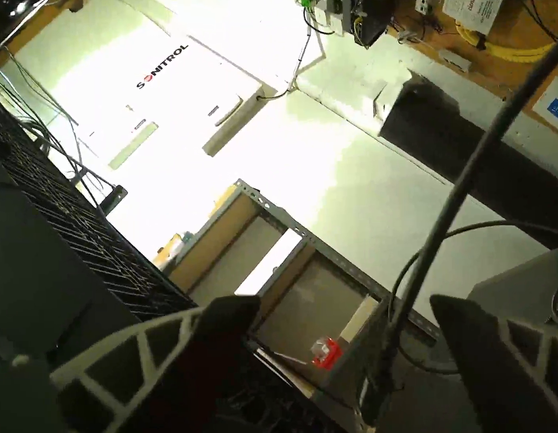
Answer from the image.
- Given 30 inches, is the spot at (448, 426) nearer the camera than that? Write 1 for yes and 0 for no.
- 1
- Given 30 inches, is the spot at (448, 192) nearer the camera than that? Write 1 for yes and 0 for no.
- 0
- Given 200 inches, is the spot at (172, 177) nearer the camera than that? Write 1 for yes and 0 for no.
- 1
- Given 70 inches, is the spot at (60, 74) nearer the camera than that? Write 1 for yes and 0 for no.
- 0
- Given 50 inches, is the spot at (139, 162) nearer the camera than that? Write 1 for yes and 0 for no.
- 0
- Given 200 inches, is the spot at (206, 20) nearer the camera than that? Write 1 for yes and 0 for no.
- 1
